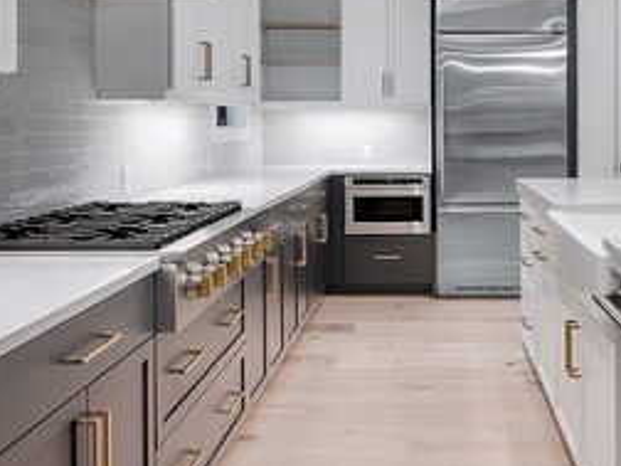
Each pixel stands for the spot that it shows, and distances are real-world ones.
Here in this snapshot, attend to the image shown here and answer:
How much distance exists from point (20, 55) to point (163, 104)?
1218 mm

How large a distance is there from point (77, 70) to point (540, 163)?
2960mm

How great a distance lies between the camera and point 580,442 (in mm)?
2320

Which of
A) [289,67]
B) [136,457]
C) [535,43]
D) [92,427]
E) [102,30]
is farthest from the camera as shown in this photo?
[289,67]

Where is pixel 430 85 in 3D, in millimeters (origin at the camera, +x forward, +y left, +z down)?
(4951, -858, -1055)

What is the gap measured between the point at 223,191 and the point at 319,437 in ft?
4.19

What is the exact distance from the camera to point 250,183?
4079 mm

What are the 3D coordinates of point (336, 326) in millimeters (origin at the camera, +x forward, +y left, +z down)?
(4371, -180, 525)

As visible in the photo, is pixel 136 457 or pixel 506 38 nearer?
pixel 136 457

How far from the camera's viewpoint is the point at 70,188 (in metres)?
2.78

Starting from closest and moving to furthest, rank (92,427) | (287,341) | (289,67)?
(92,427) < (287,341) < (289,67)

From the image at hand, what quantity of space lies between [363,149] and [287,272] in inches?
79.4

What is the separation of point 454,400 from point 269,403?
795mm

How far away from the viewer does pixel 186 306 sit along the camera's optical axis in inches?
82.2

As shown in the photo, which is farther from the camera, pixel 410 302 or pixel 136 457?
pixel 410 302

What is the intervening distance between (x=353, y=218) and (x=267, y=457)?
7.75ft

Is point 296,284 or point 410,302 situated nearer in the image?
point 296,284

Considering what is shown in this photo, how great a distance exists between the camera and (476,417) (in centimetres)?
301

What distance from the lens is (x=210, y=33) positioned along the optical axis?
332 cm

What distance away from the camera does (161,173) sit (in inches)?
142

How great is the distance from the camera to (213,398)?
8.31 ft

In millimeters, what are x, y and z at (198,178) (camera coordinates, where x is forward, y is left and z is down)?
(4122, 595, -322)

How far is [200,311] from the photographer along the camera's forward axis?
89.6 inches
